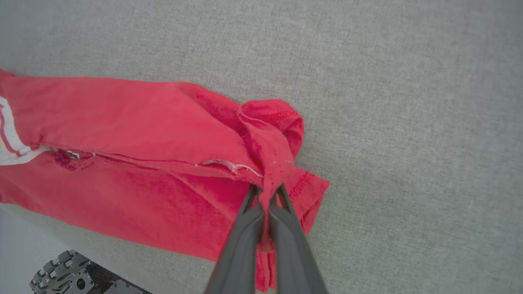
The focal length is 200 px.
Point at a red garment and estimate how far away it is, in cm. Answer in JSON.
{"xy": [126, 194], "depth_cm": 17.5}
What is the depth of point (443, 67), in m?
0.156
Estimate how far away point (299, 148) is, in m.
0.158
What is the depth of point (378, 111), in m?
0.158
